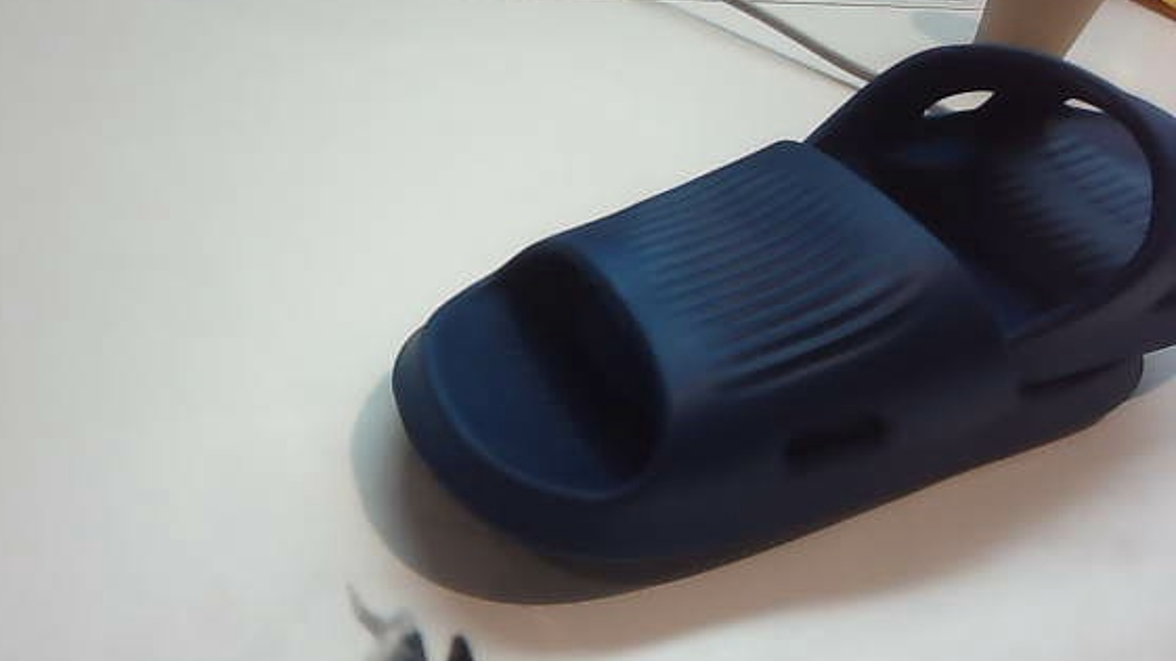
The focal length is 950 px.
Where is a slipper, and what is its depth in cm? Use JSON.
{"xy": [898, 299], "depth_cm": 24.8}
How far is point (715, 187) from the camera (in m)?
0.293
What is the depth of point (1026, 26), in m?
0.585
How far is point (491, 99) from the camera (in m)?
0.452
